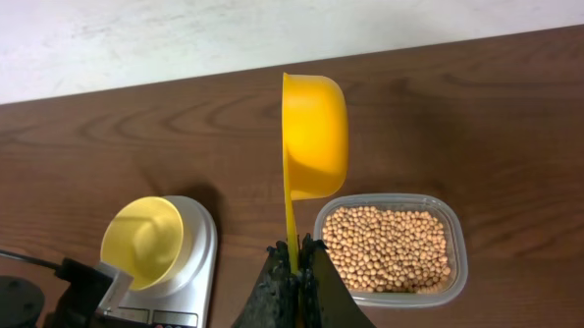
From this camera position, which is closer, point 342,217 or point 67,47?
point 342,217

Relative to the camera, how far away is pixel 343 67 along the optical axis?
563 millimetres

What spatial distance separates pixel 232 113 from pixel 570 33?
561 mm

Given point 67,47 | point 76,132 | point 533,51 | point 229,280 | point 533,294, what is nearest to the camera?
point 533,294

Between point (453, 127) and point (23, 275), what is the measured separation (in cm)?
73.0

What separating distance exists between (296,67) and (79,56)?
0.411 m

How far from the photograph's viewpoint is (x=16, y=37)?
0.554m

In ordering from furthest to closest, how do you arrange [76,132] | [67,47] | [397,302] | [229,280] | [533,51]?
[76,132]
[67,47]
[533,51]
[229,280]
[397,302]

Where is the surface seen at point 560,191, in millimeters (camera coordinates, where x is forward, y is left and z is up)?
(403, -339, -34)

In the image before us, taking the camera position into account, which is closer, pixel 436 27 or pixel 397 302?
pixel 397 302

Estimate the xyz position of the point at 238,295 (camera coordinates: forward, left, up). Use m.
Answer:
(0.435, 0.073, -0.178)

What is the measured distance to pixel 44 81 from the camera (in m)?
0.658

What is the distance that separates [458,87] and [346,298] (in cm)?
52.0

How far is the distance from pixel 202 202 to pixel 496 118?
0.460 meters

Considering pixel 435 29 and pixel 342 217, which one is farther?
pixel 435 29

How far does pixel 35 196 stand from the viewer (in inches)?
23.31

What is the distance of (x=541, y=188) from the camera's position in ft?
1.342

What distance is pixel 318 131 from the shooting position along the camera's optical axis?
0.109m

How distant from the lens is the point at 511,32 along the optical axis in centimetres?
51.5

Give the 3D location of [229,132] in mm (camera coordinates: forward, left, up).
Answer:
(556, 110, 56)

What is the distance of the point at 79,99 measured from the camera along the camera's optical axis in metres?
0.686

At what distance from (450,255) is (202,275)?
310mm

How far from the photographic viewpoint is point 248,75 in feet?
1.980
